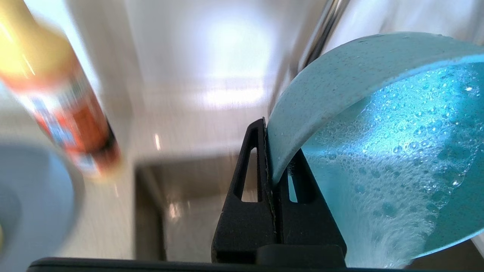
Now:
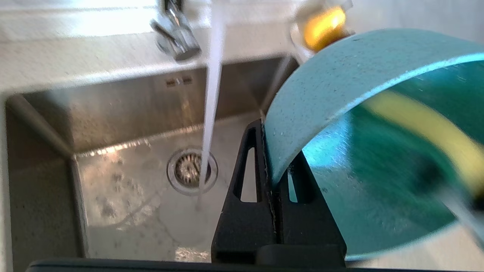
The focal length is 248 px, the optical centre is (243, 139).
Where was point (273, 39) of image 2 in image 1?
hidden
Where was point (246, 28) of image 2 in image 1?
hidden
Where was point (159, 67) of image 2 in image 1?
hidden
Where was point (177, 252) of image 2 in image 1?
out of view
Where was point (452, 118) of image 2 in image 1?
out of view
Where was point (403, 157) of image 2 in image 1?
out of view
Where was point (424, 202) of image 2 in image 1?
out of view
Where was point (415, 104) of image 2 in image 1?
out of view
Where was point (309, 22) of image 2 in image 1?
hidden
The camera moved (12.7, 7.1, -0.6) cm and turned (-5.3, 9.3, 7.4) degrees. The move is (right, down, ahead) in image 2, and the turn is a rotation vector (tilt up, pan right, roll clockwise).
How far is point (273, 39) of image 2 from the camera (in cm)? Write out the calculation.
Same point in image 1: hidden, so can't triangulate
Depth: about 55.6 cm
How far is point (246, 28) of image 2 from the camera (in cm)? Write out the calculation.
Same point in image 1: hidden, so can't triangulate
Depth: about 54.2 cm
